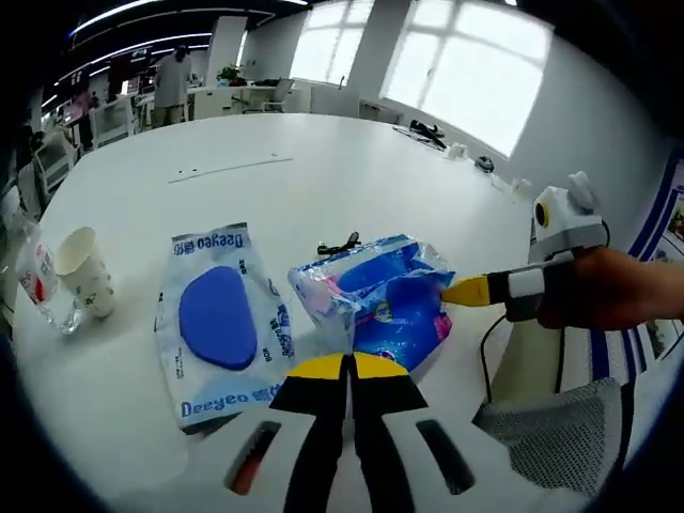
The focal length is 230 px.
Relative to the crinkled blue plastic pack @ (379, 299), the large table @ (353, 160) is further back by 0.43 metres.
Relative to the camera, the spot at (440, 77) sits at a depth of 1.78 metres.
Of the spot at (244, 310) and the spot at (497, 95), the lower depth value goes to the spot at (244, 310).
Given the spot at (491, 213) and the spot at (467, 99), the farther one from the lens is the spot at (467, 99).
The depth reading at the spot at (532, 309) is 0.15 metres.
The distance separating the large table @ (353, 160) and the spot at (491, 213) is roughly 0.48 metres.
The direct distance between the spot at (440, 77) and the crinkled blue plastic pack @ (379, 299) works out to 2.77 metres.
